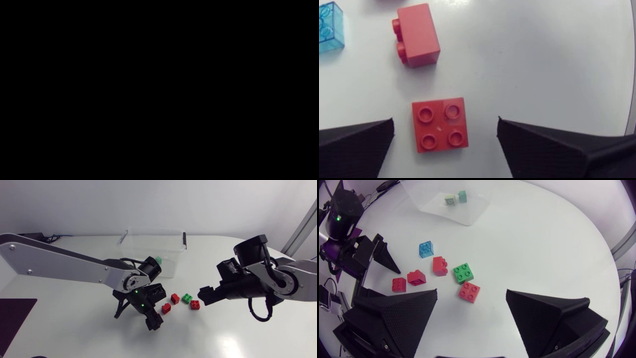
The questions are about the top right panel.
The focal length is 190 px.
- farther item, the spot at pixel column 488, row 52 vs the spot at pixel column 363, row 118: the spot at pixel column 488, row 52
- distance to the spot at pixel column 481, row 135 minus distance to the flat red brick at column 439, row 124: 1.0 in
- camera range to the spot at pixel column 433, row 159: 4.9 in
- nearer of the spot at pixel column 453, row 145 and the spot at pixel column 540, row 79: the spot at pixel column 453, row 145
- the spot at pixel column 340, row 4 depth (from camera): 4.4 in
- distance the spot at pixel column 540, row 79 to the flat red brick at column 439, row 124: 3.6 in
